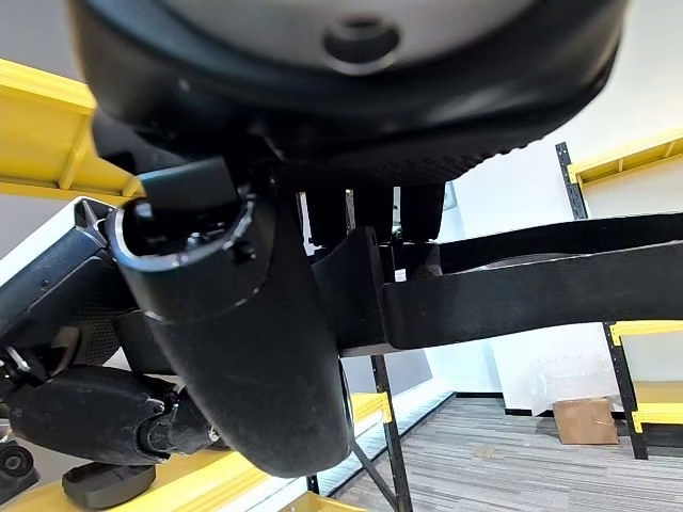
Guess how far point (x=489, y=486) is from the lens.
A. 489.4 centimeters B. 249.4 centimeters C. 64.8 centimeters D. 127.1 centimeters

D.

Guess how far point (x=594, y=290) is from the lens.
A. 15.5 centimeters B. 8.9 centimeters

B.

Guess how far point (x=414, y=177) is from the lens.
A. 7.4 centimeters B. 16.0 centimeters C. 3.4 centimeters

A.

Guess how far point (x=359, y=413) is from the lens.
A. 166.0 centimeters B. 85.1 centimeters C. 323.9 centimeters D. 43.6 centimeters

B.

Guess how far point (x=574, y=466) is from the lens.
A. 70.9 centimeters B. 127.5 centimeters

B.

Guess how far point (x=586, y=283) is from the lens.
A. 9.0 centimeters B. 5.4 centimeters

A.

